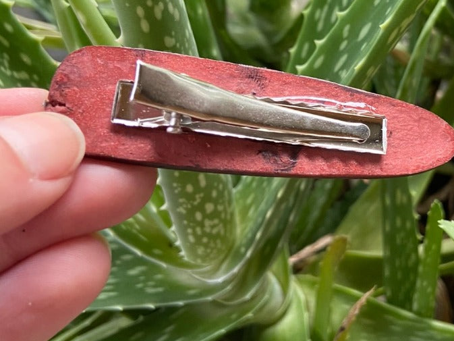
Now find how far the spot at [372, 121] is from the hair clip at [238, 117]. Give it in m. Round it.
0.03 m
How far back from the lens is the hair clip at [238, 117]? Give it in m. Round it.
0.16 m
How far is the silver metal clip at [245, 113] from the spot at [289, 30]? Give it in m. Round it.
0.14 m
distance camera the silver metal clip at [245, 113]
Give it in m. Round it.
0.16 m
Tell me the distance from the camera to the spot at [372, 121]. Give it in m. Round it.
0.17 m
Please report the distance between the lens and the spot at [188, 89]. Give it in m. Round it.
0.16 m
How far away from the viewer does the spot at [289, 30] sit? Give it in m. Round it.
0.29 m
